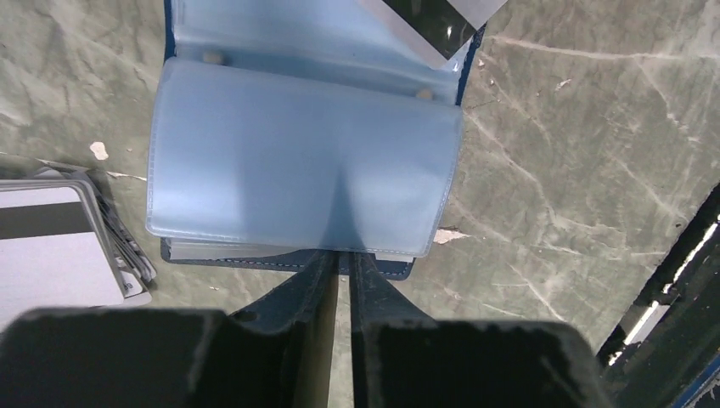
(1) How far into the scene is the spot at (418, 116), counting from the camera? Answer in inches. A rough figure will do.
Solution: 5 in or so.
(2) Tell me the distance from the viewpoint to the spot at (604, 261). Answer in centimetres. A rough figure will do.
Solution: Roughly 18 cm from the viewpoint.
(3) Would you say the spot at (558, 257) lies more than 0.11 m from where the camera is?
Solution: yes
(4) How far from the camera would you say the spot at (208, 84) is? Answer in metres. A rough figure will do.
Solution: Somewhere near 0.11 m.
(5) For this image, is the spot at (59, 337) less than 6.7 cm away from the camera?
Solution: yes
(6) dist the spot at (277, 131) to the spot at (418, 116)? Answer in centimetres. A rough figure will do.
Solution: Approximately 5 cm.
